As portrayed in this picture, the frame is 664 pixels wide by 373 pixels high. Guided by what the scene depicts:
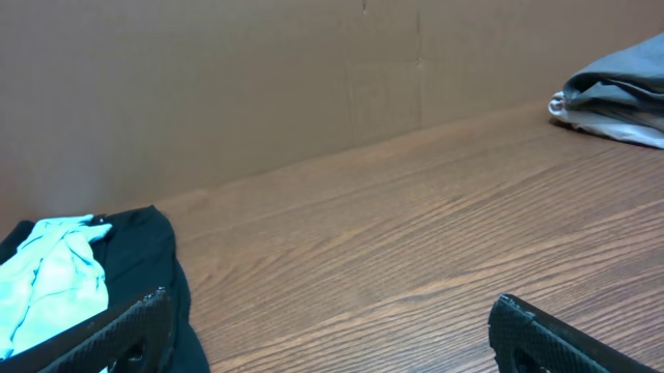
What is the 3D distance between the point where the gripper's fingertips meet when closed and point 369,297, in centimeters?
24.1

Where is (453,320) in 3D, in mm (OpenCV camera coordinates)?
(102, 113, 286)

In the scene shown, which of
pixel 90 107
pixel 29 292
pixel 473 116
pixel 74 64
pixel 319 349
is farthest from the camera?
pixel 473 116

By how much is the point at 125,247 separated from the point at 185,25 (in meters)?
0.32

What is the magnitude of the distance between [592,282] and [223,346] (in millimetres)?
335

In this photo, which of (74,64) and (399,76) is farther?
(399,76)

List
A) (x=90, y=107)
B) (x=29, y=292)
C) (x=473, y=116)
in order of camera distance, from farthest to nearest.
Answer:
(x=473, y=116), (x=90, y=107), (x=29, y=292)

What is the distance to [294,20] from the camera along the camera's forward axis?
51.8cm

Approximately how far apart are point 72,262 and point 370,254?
35.4 cm

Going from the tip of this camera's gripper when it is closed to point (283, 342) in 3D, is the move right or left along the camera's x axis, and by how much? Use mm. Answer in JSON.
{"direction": "left", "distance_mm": 43}

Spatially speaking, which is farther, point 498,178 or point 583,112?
point 583,112

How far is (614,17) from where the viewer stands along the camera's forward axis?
2.303ft

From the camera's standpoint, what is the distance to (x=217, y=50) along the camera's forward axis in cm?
50.5

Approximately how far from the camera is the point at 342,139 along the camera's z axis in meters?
0.64

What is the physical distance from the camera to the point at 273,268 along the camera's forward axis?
38.1cm

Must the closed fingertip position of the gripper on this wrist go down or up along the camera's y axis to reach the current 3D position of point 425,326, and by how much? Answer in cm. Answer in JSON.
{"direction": "down", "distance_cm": 8.4}

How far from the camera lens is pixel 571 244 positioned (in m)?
0.34

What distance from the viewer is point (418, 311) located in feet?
0.98

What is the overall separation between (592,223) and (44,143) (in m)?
0.73

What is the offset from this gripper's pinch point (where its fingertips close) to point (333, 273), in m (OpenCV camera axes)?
(0.001, 0.057, 0.265)

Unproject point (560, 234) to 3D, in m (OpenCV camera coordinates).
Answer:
(0.242, 0.050, 0.356)

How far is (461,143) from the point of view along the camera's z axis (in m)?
0.59

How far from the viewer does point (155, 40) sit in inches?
18.70

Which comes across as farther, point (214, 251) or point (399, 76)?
point (399, 76)

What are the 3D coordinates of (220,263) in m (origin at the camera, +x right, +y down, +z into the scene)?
(-0.136, 0.091, 0.403)

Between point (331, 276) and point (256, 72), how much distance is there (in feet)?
1.16

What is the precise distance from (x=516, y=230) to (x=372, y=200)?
18.2 cm
